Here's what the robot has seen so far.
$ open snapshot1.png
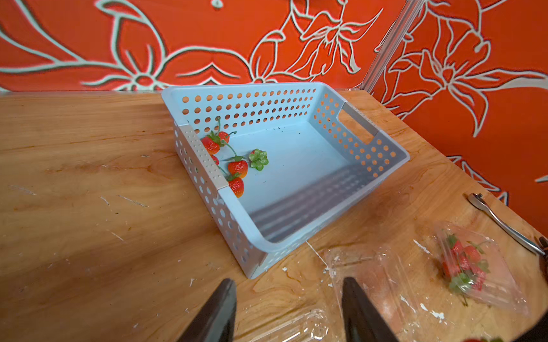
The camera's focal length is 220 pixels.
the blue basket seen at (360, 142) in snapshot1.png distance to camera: 36.8cm
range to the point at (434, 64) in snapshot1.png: 58.8cm
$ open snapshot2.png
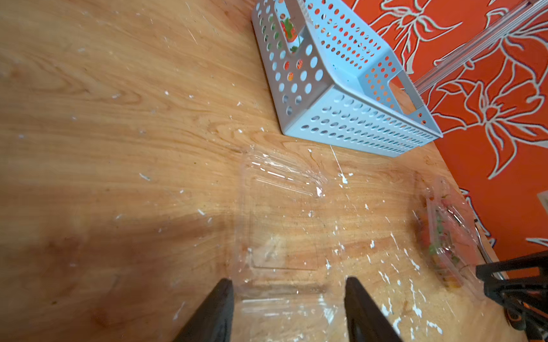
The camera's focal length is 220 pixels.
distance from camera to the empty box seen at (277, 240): 17.2cm
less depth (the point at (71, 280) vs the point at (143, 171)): the point at (71, 280)
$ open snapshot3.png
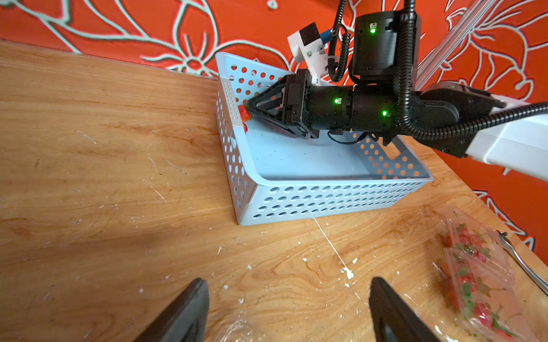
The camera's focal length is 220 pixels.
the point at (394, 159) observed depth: 36.4cm
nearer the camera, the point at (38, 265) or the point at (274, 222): the point at (38, 265)
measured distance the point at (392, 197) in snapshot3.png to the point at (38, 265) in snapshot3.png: 37.3cm
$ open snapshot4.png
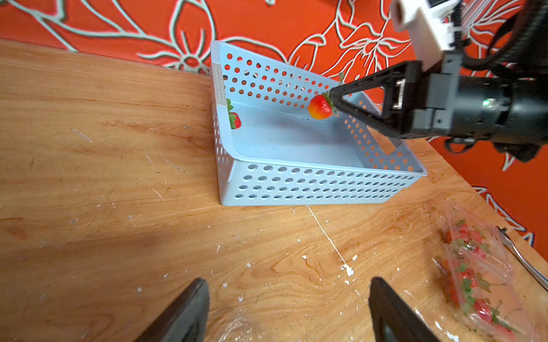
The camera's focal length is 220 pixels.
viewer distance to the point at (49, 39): 30.8cm
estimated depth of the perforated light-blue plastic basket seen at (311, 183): 24.1cm
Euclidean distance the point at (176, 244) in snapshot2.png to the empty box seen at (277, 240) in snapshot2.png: 7.3cm
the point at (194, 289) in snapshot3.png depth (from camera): 8.8cm
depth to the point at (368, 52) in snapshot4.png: 54.2cm
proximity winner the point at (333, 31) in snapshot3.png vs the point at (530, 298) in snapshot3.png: the point at (333, 31) in snapshot3.png
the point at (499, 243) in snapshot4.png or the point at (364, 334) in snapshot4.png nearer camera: the point at (364, 334) in snapshot4.png
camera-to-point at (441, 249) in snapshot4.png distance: 33.0cm
